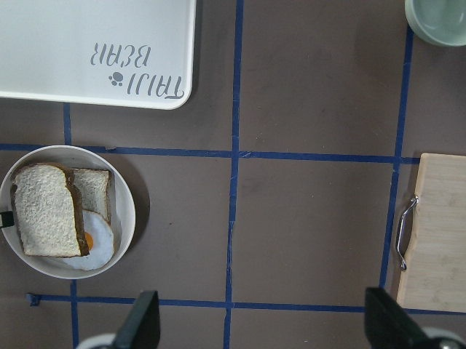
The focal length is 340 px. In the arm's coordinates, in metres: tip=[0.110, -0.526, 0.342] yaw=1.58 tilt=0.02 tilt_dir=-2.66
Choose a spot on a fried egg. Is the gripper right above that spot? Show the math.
Fried egg: pixel (99, 234)
Going straight down, the gripper lands at: (245, 190)
Error right in the image ≈ -0.214 m
Error up in the image ≈ -0.057 m
Image right, in the arm's axes = (cos(yaw), sin(yaw)) = (cos(1.58), sin(1.58)) = (-0.009, 1.000)
Image up, in the arm's axes = (-sin(yaw), cos(yaw)) = (-1.000, -0.009)
Move = error right × image right + error up × image up = -0.214 × (-0.009, 1.000) + (-0.057) × (-1.000, -0.009) = (0.059, -0.213) m
Target = tip + move = (0.110, -0.526) + (0.059, -0.213) = (0.169, -0.739) m
Distance to move = √(0.059² + (-0.213)²) = 0.221 m
Lined up (within 0.02 m)? 0.221 ≥ 0.02, so no
